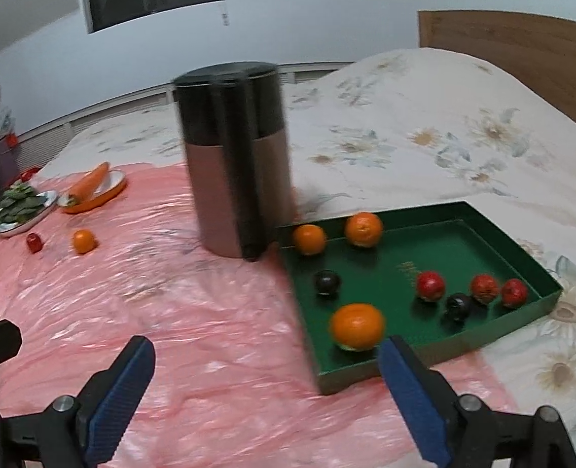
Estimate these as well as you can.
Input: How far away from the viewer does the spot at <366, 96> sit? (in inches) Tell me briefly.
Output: Estimated at 36.2in.
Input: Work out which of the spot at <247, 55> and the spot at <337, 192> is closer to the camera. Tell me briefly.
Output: It looks like the spot at <337, 192> is nearer.
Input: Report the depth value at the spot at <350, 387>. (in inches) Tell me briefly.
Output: 8.6in.
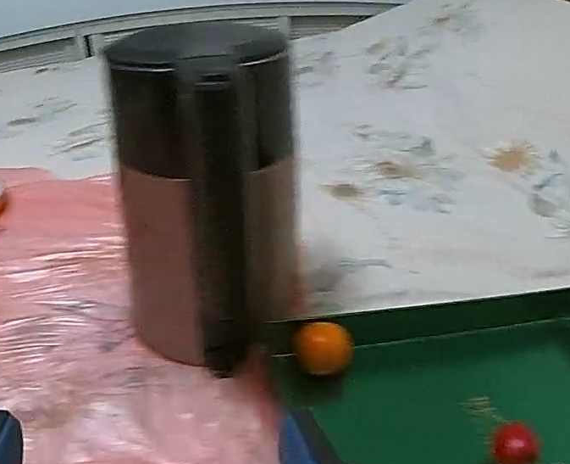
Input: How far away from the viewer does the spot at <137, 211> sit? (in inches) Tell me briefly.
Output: Estimated at 13.7in.
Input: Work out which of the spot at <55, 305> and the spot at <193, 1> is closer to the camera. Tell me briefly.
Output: It looks like the spot at <55, 305> is nearer.
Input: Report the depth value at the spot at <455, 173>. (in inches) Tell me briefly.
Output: 26.9in.
